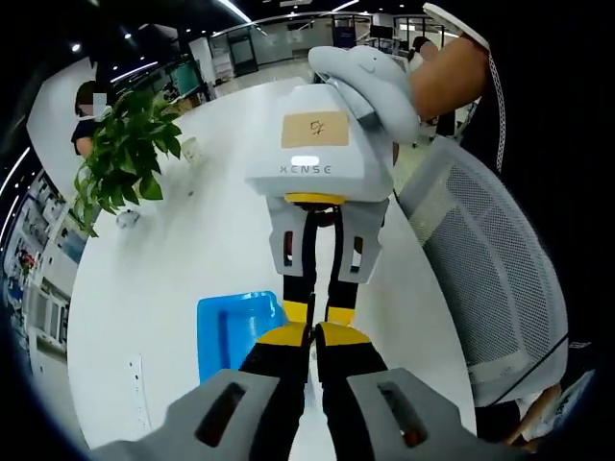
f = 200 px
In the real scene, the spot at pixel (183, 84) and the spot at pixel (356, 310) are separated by 172.9 cm, point to point.
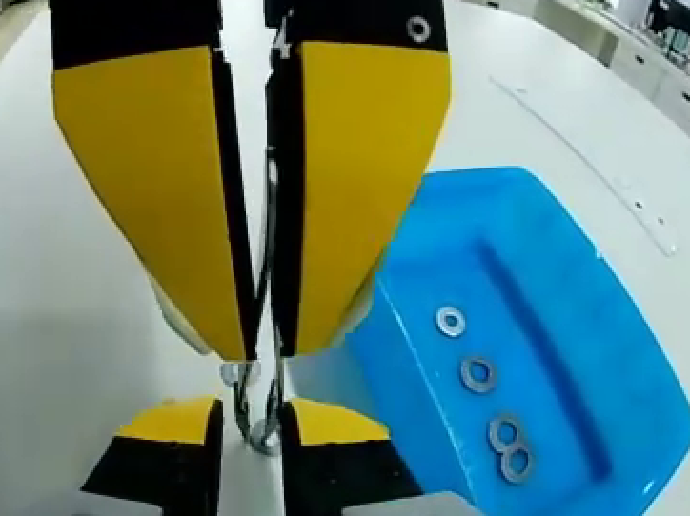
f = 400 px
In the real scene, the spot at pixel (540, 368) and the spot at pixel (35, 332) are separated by 23.6 cm, point to point.
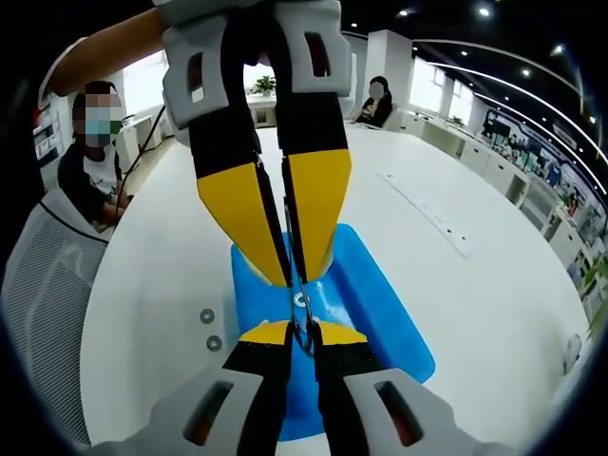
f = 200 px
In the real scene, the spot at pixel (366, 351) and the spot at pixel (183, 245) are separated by 25.8 cm, point to point.
